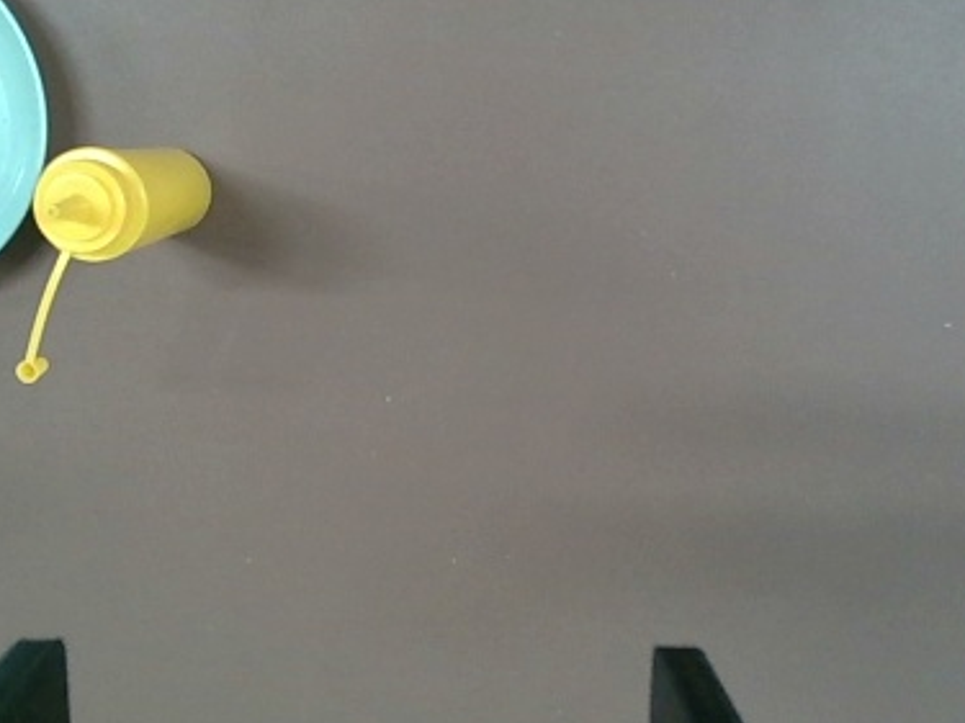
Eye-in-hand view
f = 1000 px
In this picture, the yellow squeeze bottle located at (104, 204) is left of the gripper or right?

left

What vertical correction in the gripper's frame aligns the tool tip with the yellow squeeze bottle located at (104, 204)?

up: 72 mm

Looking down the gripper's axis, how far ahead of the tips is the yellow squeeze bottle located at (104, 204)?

256 mm

